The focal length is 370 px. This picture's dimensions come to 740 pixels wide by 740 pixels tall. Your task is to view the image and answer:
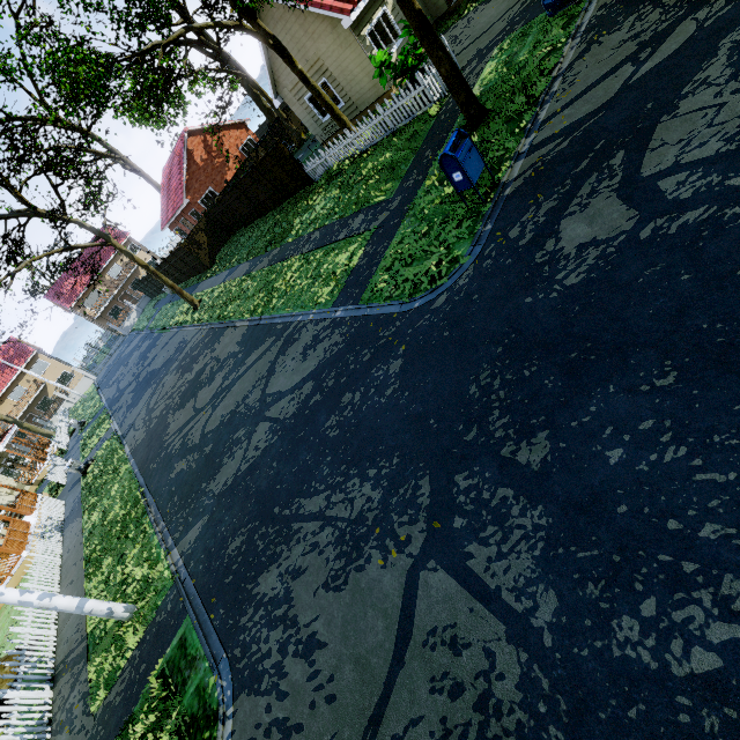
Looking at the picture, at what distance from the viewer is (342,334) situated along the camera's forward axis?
872 centimetres

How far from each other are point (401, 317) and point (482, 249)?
196cm

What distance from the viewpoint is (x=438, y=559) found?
4.30m

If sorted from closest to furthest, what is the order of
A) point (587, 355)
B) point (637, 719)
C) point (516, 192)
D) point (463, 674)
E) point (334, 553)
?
point (637, 719) → point (463, 674) → point (587, 355) → point (334, 553) → point (516, 192)

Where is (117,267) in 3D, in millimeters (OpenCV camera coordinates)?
(-36573, -14813, 53562)

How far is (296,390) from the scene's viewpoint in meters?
8.81

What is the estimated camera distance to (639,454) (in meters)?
3.52

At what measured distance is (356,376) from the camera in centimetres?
742

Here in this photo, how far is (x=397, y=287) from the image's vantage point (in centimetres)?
812

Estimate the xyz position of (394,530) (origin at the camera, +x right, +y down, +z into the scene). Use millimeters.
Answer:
(330, 2125, 4910)

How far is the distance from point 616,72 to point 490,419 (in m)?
7.25

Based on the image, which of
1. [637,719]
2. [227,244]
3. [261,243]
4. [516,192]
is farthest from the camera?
[227,244]

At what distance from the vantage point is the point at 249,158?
28203mm

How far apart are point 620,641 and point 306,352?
7.95m

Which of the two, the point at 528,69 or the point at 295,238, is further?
the point at 295,238

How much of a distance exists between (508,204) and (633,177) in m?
2.11

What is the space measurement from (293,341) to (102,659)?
27.7 feet

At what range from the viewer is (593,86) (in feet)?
23.6

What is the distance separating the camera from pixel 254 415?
960 centimetres

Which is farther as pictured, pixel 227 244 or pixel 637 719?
pixel 227 244

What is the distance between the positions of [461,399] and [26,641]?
519 inches

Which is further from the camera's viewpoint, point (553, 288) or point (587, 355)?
point (553, 288)

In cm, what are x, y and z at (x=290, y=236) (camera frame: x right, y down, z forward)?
(-353, -594, 1647)
